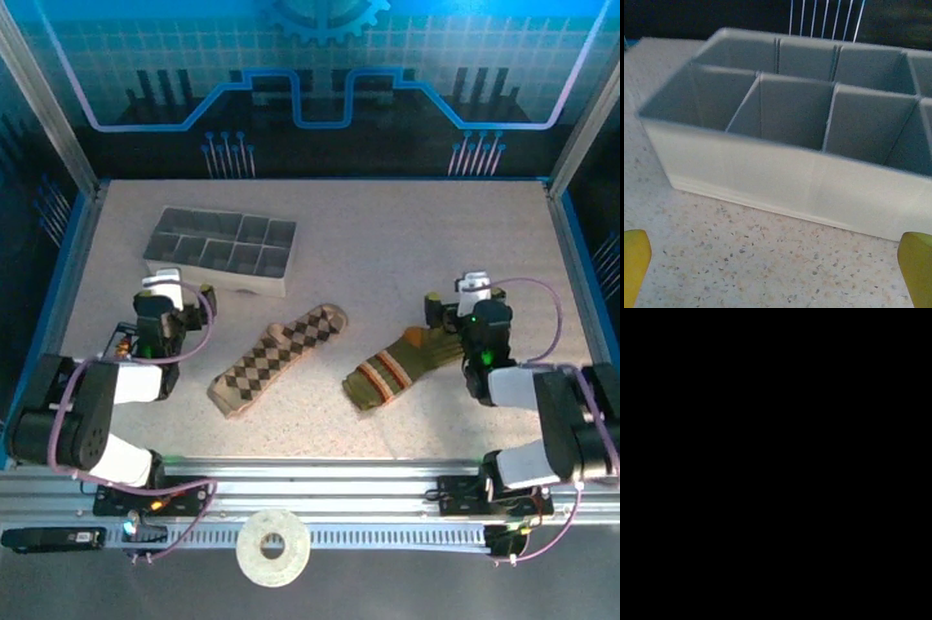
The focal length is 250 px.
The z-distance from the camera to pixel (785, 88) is 20 centimeters.
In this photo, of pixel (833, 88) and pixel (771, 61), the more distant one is pixel (771, 61).
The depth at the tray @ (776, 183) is 17 centimeters.
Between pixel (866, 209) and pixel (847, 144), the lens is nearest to pixel (866, 209).
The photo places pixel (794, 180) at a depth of 16 centimeters.
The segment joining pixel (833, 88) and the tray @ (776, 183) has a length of 8 centimeters.
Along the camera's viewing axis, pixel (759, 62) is 27 centimeters out.
